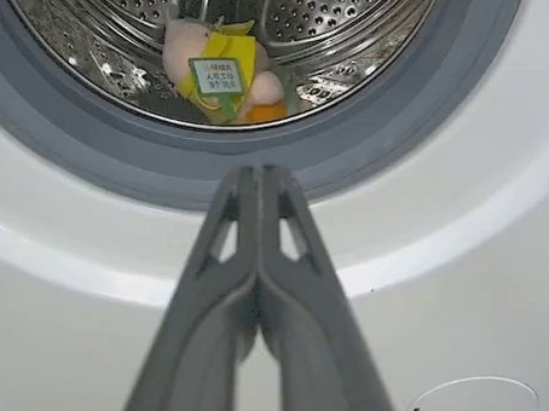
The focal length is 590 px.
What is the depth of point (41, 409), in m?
0.524
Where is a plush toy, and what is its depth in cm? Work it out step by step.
Pixel: (219, 65)
Edges: (166, 71), (276, 71)
Size in pixels = 276 − 166 = 110 px
Actual size ≈ 10.3 cm
Distance from the camera = focal length × actual size ÷ size in pixels = 590 × 10.3 ÷ 110 = 55.2 cm
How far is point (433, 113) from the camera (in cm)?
36.2
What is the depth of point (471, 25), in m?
0.331
